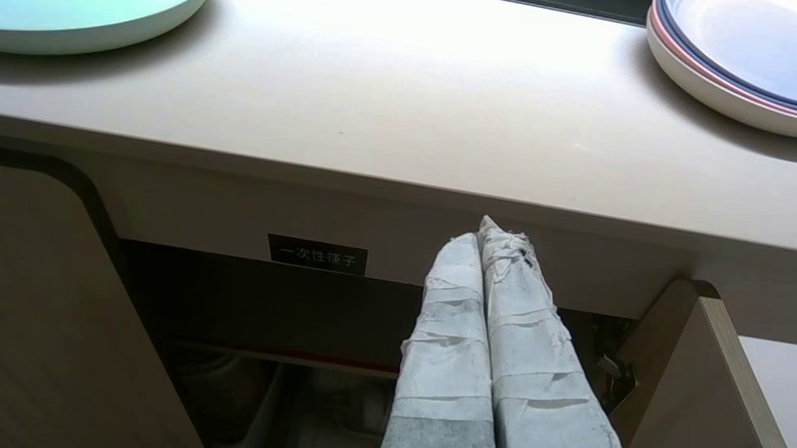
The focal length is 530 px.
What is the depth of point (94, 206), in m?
0.33
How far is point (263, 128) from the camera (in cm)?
30.7
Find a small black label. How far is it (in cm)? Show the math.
Location: (317, 254)
Opposite edges: (269, 247), (366, 263)
Size in the image = sqrt((366 - 269)^2 + (263 - 247)^2) = 98 px
Real size: about 6.6 cm
Depth = focal length * real size / size in the image = 530 * 6.6 / 98 = 35.7 cm
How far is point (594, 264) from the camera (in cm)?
33.6
